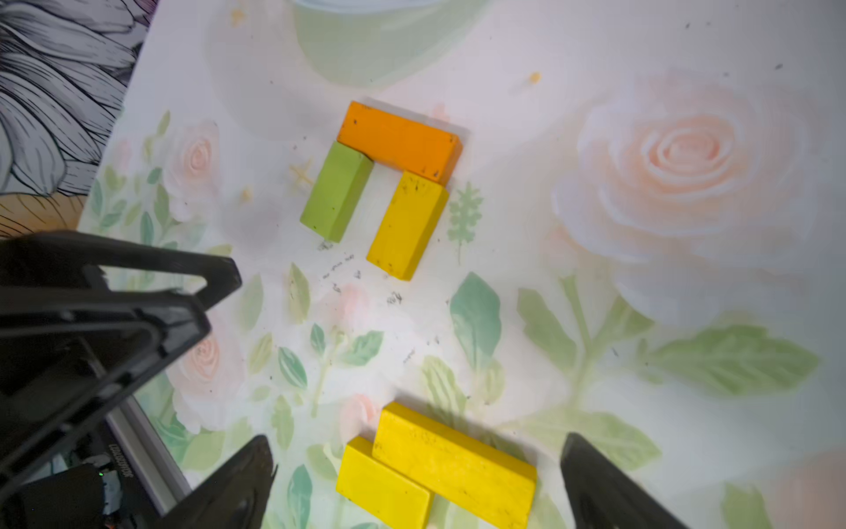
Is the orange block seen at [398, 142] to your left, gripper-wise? yep
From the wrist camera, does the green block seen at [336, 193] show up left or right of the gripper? left
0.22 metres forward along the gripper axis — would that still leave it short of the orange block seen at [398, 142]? nope
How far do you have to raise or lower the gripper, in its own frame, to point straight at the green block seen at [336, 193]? up: 0.041 metres
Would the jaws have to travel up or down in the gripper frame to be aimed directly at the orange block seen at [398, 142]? up
